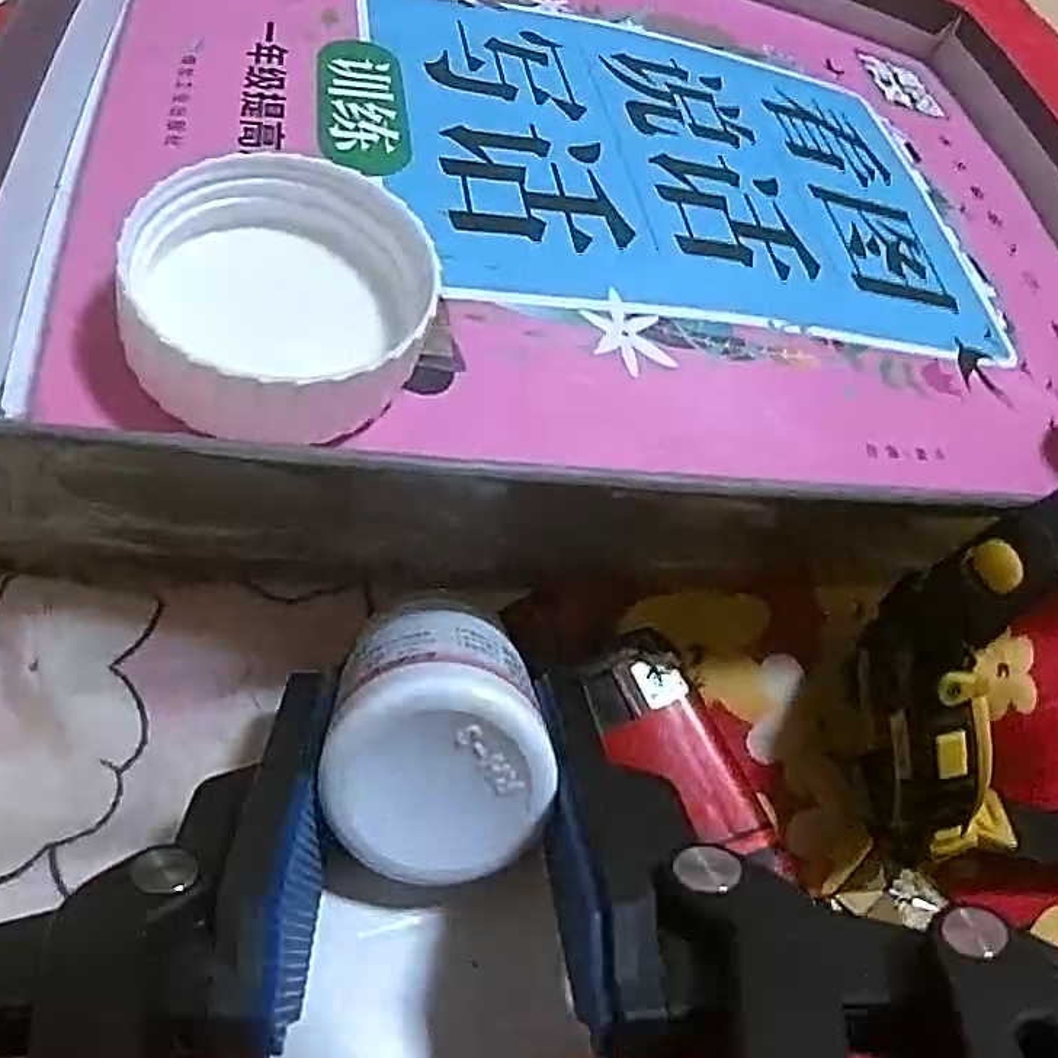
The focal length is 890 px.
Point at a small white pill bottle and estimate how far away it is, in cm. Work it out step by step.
Location: (443, 782)
Edge pixels: (323, 746), (552, 746)
Apparent size = 552 − 323 = 229 px
Physical size ≈ 2.5 cm
Distance from the camera = focal length × physical size / apparent size = 890 × 2.5 / 229 = 9.7 cm
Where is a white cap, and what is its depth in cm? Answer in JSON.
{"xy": [273, 313], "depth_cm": 13.7}
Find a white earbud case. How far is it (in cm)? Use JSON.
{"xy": [433, 1035], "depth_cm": 9.1}
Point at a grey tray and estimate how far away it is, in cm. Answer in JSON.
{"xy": [217, 493], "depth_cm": 10.6}
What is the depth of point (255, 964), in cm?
7.1
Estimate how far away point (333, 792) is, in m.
0.095
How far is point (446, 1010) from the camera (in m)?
0.094
